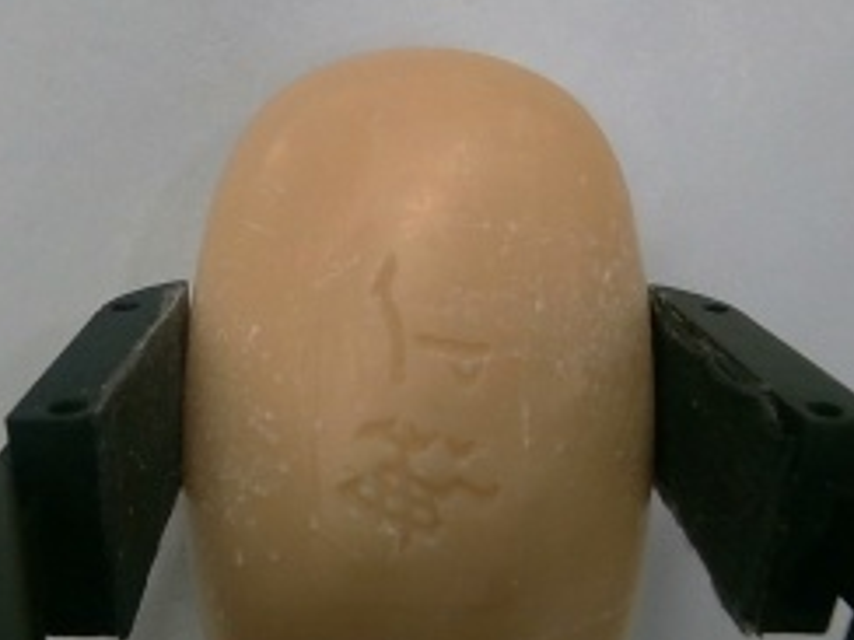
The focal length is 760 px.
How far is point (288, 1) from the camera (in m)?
0.120
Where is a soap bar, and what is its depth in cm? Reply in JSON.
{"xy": [418, 407], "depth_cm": 7.7}
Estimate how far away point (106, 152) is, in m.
0.118
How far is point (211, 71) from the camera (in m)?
0.119
